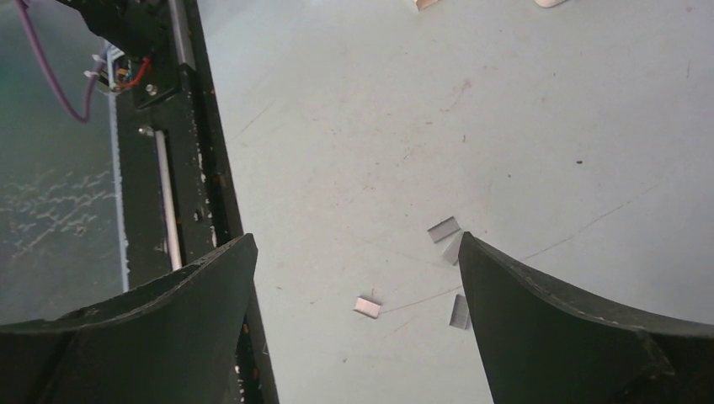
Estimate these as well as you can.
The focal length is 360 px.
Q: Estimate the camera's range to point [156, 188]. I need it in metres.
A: 0.432
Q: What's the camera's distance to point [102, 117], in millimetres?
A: 498
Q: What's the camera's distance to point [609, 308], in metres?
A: 0.078
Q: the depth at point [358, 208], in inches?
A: 13.8
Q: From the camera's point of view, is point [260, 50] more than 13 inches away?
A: yes
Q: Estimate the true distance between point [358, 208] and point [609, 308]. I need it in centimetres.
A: 28.0
